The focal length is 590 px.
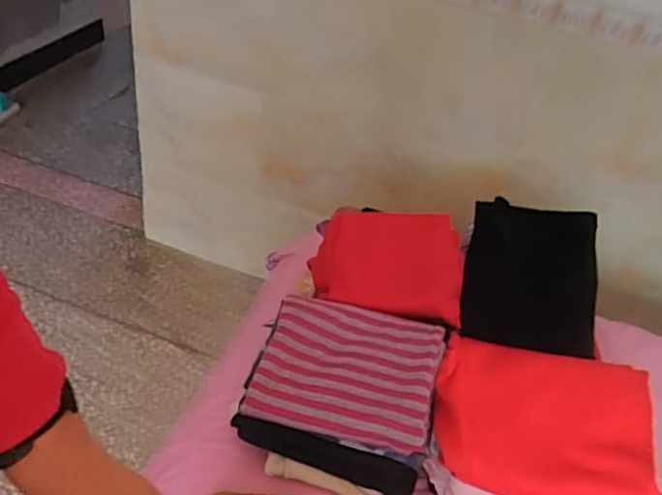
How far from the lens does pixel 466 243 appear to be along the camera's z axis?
931 millimetres

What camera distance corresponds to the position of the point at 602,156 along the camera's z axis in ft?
3.786

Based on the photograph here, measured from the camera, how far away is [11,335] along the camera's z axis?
1.199 ft

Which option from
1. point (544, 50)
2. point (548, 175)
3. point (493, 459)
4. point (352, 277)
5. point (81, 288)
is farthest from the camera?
point (81, 288)

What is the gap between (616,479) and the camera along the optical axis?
0.631 metres

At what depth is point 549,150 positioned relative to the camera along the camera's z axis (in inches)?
46.98

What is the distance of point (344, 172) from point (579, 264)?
0.616 meters

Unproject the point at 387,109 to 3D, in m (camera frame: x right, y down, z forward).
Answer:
(0.122, -0.298, 1.278)

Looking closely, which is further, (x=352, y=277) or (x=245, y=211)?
(x=245, y=211)

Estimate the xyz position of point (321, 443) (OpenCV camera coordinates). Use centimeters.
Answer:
(-1.1, 22.9, 68.9)

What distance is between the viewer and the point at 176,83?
4.364ft

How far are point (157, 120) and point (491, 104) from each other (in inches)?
31.57

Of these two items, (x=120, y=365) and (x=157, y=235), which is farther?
(x=157, y=235)

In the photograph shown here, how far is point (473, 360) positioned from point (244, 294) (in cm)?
95.8

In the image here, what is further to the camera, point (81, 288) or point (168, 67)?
point (81, 288)

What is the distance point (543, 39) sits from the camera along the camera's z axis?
1.076m

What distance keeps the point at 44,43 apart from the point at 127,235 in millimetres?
975

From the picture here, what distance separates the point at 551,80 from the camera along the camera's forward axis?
3.683 feet

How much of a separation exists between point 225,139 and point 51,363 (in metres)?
1.079

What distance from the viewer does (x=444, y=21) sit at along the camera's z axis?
109.1 centimetres

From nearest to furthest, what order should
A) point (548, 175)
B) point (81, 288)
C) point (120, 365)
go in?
point (548, 175)
point (120, 365)
point (81, 288)

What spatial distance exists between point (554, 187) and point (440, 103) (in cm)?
29.1

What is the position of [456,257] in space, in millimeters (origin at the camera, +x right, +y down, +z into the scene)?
(168, 14, 794)
